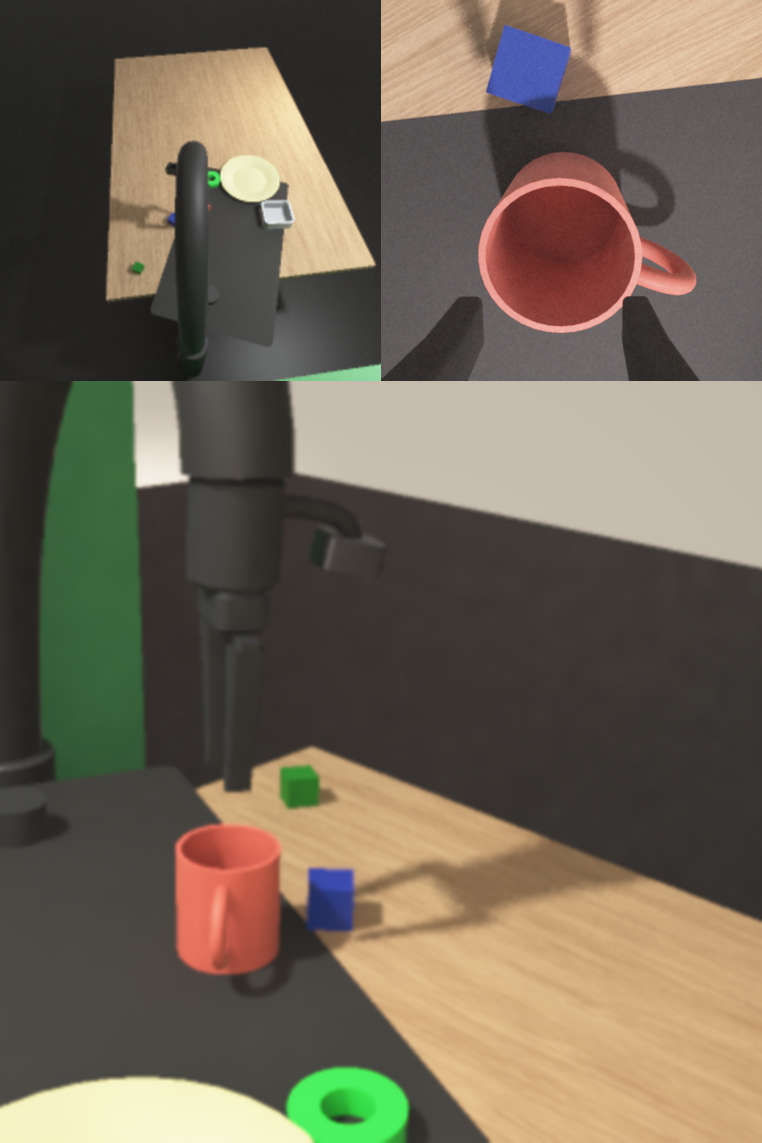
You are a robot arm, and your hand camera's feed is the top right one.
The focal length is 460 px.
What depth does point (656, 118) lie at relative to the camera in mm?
261

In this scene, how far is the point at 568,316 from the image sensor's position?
21.3 centimetres

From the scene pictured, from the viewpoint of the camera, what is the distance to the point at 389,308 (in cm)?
28.8

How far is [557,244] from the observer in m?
0.274

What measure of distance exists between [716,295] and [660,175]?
0.282 feet

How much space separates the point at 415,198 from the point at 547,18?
5.06 inches

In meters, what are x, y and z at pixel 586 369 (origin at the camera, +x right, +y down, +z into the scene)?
(0.010, 0.116, 0.297)

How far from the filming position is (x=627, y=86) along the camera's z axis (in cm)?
25.8

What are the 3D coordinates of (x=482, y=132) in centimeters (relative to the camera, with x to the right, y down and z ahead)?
(-5.1, -3.4, 26.3)

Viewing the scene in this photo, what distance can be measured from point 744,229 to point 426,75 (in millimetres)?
207

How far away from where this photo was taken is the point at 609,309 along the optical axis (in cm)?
20.2

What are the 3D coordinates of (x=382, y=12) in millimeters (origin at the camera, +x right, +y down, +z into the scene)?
(-103, -96, 250)

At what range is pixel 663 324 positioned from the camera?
290 mm

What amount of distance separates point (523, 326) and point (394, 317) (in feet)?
0.266

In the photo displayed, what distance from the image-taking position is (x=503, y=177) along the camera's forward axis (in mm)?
269

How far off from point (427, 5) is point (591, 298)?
17.8cm

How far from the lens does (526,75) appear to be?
224mm
